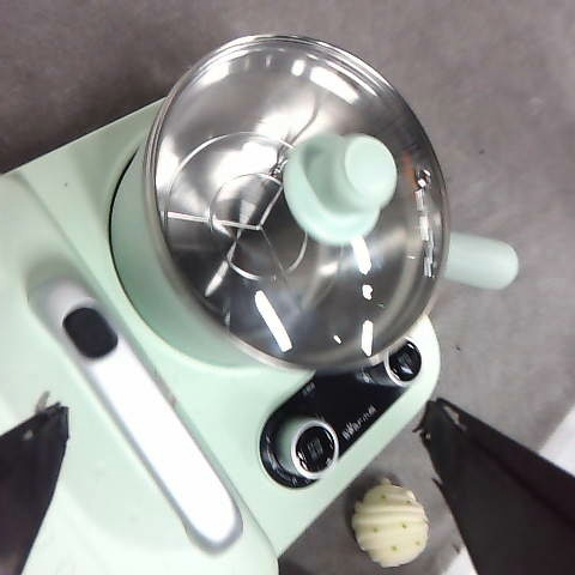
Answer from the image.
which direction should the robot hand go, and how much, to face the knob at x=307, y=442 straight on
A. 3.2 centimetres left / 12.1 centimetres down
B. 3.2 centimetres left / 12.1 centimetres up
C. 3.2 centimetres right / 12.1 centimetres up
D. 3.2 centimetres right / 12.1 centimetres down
D. 3.2 centimetres right / 12.1 centimetres down
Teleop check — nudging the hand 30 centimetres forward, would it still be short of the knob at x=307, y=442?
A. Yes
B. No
B. No
